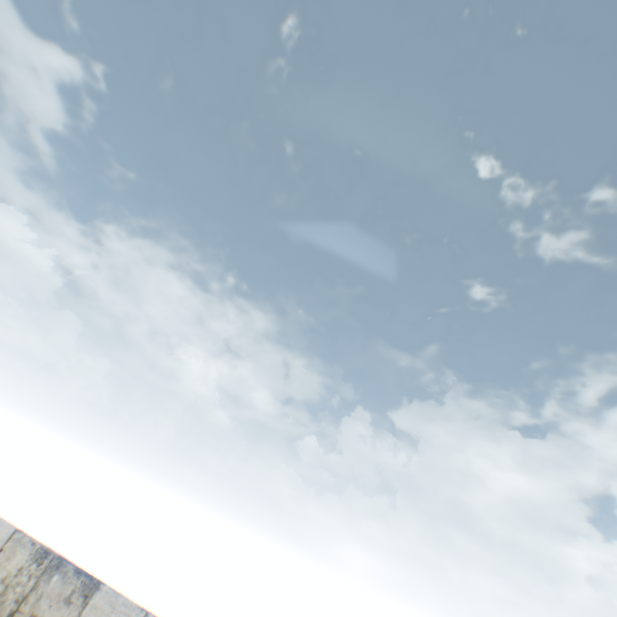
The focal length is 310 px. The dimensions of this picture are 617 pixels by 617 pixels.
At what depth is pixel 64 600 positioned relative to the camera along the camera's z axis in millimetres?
6039

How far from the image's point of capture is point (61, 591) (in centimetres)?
612

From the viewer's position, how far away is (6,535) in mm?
6809

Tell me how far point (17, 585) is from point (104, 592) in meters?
1.87

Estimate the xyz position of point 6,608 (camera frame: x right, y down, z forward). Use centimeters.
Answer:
(-589, 585, 601)

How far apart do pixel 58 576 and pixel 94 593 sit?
0.92 m

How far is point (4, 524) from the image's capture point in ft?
22.8

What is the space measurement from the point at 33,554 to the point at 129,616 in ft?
8.65

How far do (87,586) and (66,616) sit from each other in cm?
47

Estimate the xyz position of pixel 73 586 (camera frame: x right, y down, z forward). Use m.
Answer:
(-4.69, 5.55, 6.16)

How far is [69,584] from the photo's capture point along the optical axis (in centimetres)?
618

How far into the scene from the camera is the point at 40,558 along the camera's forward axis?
6496 mm

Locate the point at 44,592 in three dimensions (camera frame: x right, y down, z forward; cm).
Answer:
(-524, 564, 613)

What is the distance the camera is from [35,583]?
6.23 metres

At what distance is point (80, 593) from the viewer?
20.0 feet

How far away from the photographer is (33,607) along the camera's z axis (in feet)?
19.7
